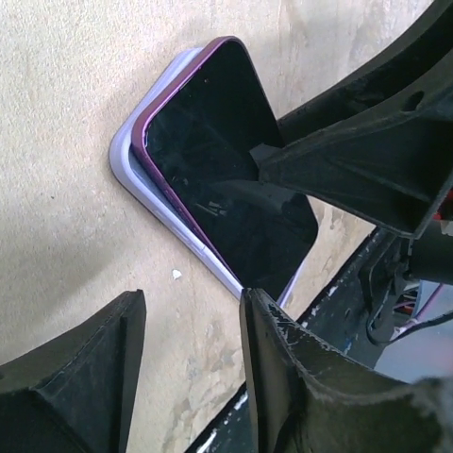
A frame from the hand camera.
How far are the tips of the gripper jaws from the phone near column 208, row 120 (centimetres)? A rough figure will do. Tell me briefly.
My estimate: 8 cm.
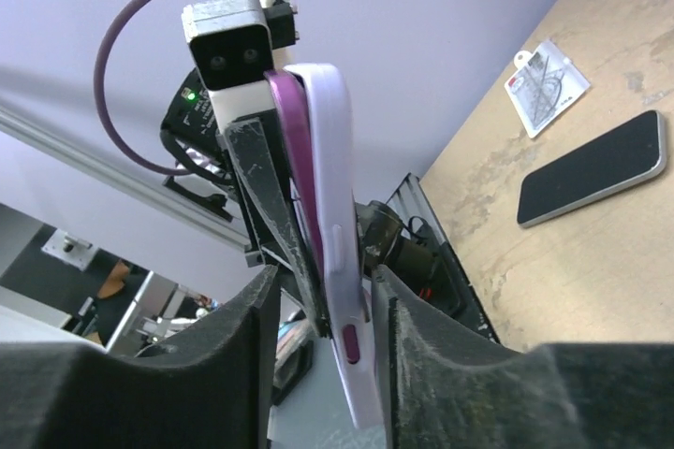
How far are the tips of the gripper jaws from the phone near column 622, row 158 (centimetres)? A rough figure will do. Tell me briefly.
My estimate: 33 cm.
